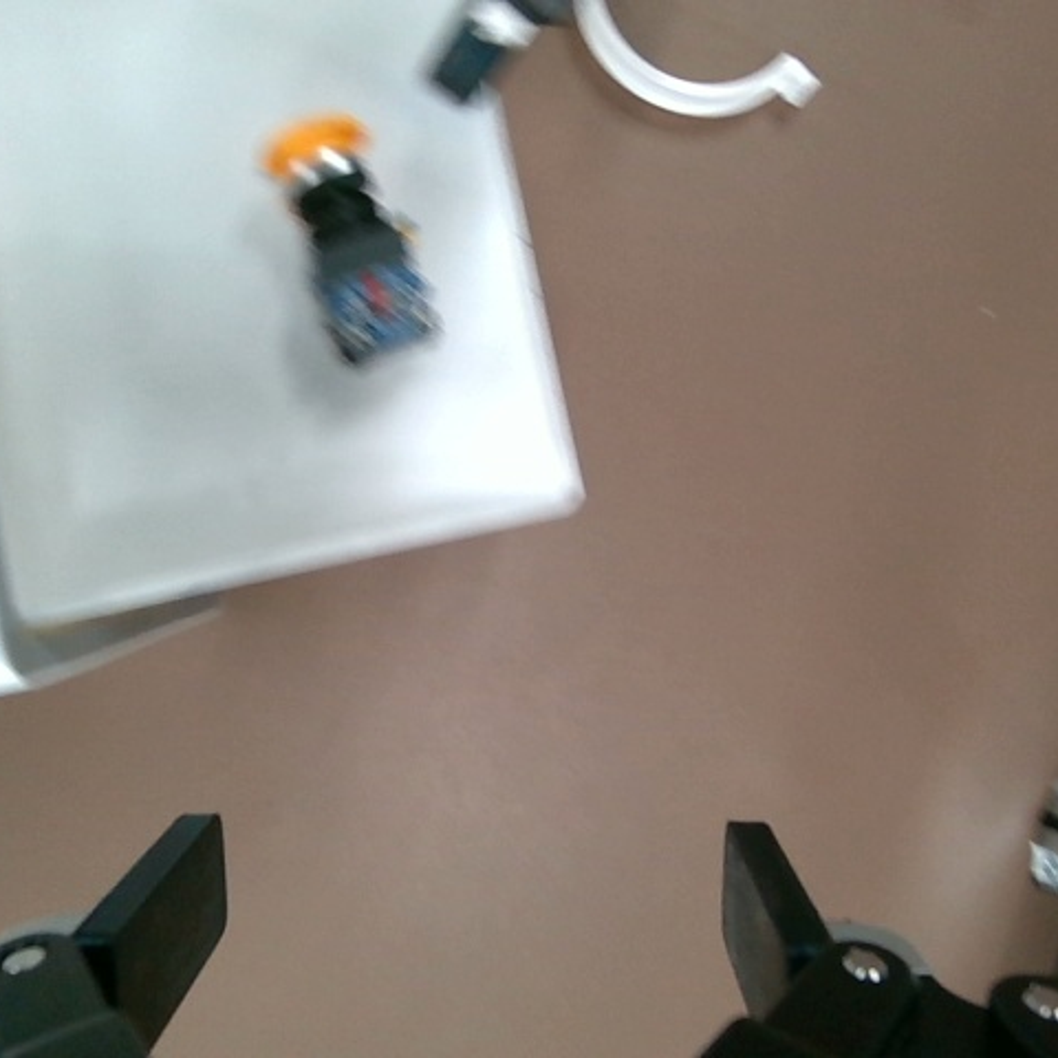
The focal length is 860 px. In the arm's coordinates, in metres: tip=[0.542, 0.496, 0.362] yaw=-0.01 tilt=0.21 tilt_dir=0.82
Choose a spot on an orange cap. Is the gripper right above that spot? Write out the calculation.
Orange cap: pixel (296, 148)
Going straight down, the gripper lands at: (433, 652)
Error right in the image ~ -0.050 m
Error up in the image ~ 0.196 m
Image right, in the arm's axes = (cos(yaw), sin(yaw)) = (cos(-0.01), sin(-0.01)) = (1.000, -0.010)
Image up, in the arm's axes = (-sin(yaw), cos(yaw)) = (0.010, 1.000)
Move = error right * image right + error up * image up = -0.050 * (1.000, -0.010) + 0.196 * (0.010, 1.000) = (-0.048, 0.197) m
Target = tip + move = (0.542, 0.496) + (-0.048, 0.197) = (0.494, 0.693) m
Distance to move = sqrt((-0.048)**2 + 0.197**2) = 0.203 m
Lined up (within 0.02 m)? 0.203 >= 0.02, so no
